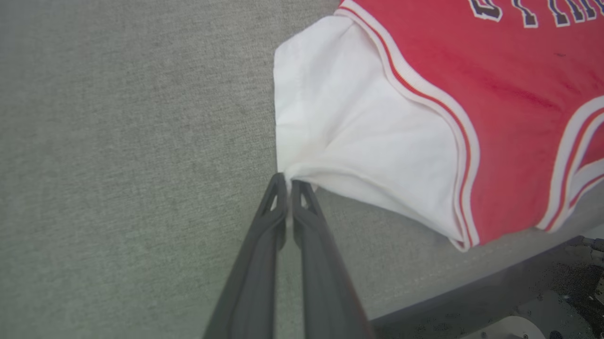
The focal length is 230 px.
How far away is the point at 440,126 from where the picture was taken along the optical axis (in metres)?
0.125

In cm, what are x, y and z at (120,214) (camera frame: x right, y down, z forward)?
(-9.3, 2.7, 11.7)

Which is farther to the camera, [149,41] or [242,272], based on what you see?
[149,41]

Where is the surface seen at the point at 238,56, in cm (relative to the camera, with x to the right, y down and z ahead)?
(-3.8, -6.4, 14.0)

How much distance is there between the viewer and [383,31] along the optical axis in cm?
13.8

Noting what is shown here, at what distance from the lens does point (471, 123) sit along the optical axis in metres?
0.127

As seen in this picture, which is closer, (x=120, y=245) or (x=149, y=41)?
(x=120, y=245)

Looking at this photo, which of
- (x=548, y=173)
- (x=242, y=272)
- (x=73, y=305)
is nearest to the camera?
(x=242, y=272)

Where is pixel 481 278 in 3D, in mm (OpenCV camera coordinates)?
(103, 67, 127)

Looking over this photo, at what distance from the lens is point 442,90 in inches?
5.18

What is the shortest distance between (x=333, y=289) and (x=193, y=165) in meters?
0.098

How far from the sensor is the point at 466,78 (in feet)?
0.445

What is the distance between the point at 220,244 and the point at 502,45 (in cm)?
21.4

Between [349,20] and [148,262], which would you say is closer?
[148,262]

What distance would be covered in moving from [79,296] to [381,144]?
0.171 m

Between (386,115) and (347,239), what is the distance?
7.2cm

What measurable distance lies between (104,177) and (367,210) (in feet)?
0.468

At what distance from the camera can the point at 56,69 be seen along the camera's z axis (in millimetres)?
135

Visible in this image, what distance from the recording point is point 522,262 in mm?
131

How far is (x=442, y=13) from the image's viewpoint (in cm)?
14.8

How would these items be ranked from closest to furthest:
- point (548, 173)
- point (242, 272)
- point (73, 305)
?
1. point (242, 272)
2. point (73, 305)
3. point (548, 173)

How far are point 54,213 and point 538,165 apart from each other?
0.271m

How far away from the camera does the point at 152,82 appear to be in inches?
5.27
